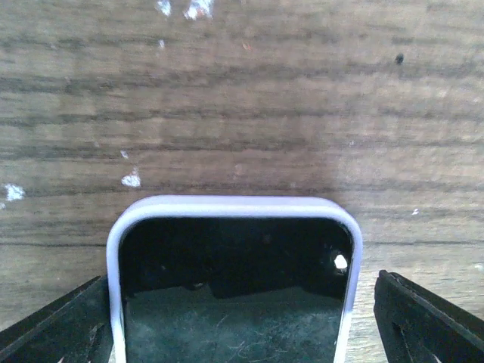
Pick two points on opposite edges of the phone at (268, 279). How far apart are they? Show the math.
Real size ≈ 7.5 cm
Edge pixels: (108, 279), (357, 279)
Size in the image = 357 - 108 = 249 px
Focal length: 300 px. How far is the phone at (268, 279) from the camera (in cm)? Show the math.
Depth = focal length × real size / size in the image = 300 × 7.5 / 249 = 9.0 cm
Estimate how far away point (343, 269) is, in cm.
9.0
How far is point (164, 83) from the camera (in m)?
0.081
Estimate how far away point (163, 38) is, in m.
0.078
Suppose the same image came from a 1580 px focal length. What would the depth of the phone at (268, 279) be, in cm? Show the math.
Depth = focal length × real size / size in the image = 1580 × 7.5 / 249 = 47.6 cm
